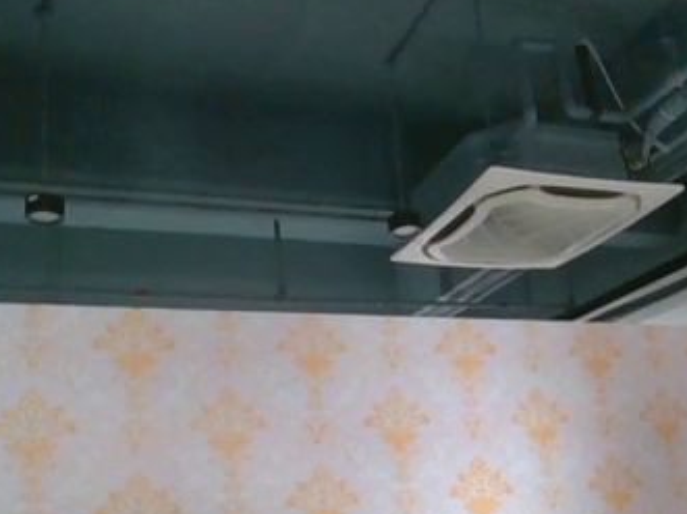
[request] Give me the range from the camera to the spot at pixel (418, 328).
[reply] About 70.5 centimetres.
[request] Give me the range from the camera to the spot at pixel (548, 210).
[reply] About 337.5 centimetres.
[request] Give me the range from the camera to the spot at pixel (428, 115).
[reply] About 373.7 centimetres.
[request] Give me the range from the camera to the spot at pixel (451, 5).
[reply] About 316.6 centimetres.
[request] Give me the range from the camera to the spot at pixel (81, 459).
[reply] About 56.3 centimetres.
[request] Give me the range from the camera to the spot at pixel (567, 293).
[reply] About 475.0 centimetres.
